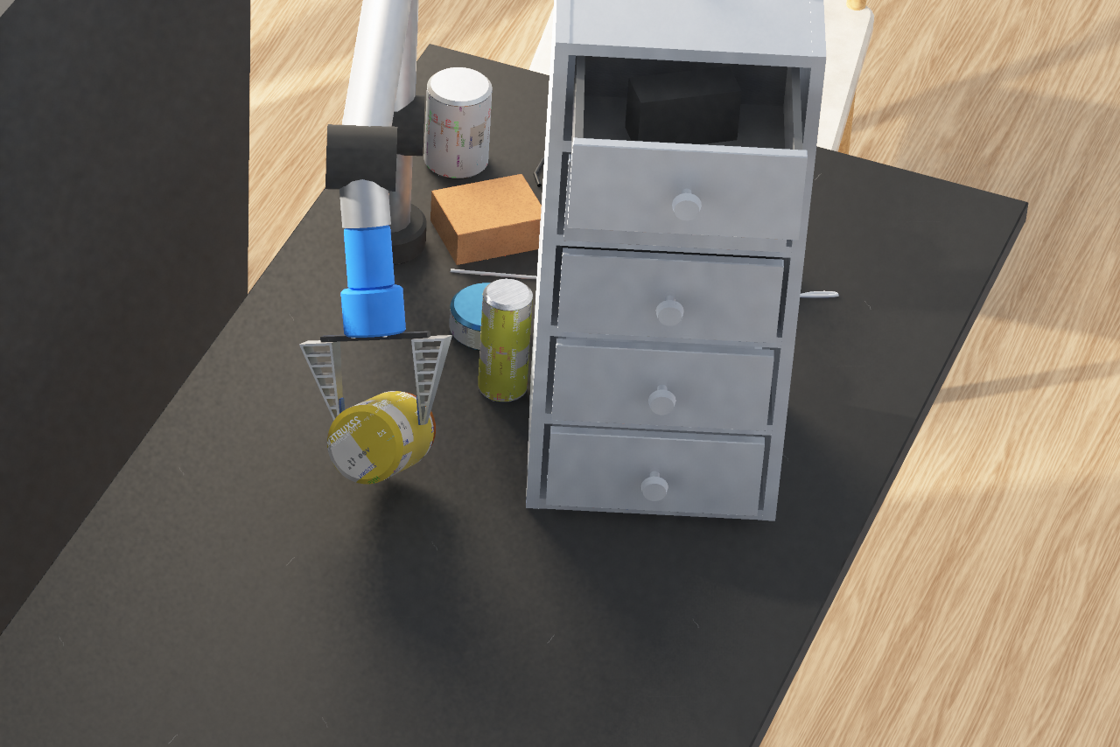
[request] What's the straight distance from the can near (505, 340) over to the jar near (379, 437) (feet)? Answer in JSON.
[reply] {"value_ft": 0.8}
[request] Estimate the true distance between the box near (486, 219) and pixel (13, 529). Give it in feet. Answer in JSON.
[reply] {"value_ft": 2.2}
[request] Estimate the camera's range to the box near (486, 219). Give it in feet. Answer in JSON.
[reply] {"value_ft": 16.2}
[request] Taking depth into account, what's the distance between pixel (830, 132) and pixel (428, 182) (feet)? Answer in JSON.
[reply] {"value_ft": 3.5}
